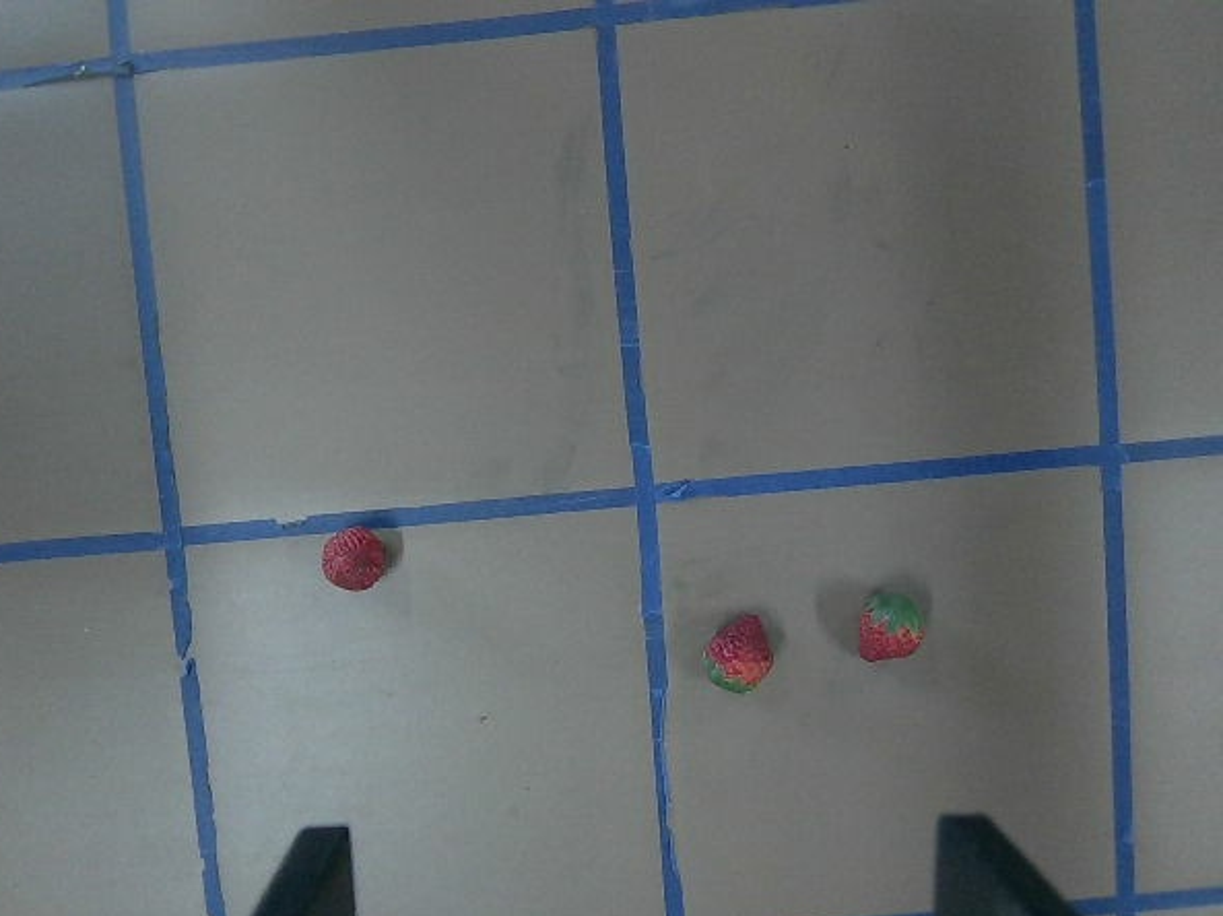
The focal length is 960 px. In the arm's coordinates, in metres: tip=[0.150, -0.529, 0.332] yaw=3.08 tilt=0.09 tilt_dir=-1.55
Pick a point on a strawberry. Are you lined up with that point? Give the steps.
Strawberry: pixel (889, 619)
Spot straight below the gripper: (603, 603)
Error right in the picture ≈ 0.139 m
Error up in the picture ≈ -0.008 m
Picture right, in the arm's axes = (cos(yaw), sin(yaw)) = (cos(3.08), sin(3.08)) = (-0.998, 0.062)
Picture up, in the arm's axes = (-sin(yaw), cos(yaw)) = (-0.062, -0.998)
Move = error right × picture right + error up × picture up = 0.139 × (-0.998, 0.062) + (-0.008) × (-0.062, -0.998) = (-0.138, 0.017) m
Goal = tip + move = (0.150, -0.529) + (-0.138, 0.017) = (0.012, -0.512) m
Length of the move = √((-0.138)² + 0.017²) = 0.139 m
Lined up (within 0.02 m)? 0.139 ≥ 0.02, so no
